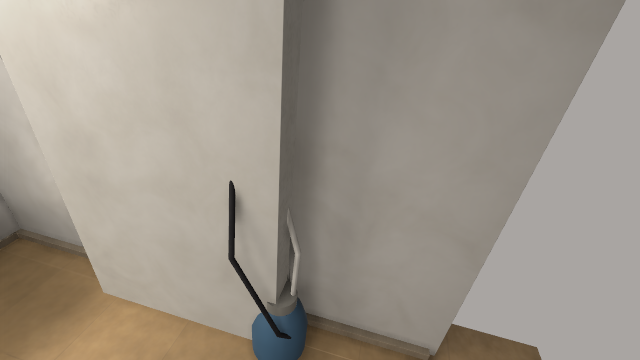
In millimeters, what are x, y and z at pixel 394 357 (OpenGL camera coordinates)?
(504, -1202, -2025)

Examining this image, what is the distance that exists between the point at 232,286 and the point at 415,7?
5.434 feet

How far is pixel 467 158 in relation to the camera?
133.8 cm

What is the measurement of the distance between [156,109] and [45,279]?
203.0 cm

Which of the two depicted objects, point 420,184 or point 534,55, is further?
point 420,184

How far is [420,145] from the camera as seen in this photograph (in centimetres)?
136.2

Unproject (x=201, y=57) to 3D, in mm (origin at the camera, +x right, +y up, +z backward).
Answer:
(-436, 450, -1100)

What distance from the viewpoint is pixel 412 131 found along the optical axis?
1.340 metres

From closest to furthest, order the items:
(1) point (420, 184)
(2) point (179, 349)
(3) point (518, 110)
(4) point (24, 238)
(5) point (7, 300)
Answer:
(3) point (518, 110) < (1) point (420, 184) < (2) point (179, 349) < (5) point (7, 300) < (4) point (24, 238)

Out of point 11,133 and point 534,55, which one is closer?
point 534,55

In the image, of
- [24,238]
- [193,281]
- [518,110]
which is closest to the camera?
[518,110]

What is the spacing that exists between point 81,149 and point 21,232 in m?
1.854

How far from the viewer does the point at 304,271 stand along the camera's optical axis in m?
1.971

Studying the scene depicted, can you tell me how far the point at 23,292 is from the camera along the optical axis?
7.137 ft

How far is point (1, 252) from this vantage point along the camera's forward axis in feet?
8.058

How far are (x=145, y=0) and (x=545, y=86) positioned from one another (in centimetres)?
149.2

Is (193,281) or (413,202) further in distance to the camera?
(193,281)

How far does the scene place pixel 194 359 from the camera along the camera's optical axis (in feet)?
6.223

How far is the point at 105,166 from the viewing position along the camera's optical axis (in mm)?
1516

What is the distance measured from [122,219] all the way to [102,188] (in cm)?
20.5

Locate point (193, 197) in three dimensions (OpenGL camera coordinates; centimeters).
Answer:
(-62.0, -8.6, -146.7)

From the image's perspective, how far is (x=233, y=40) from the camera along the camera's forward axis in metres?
1.040
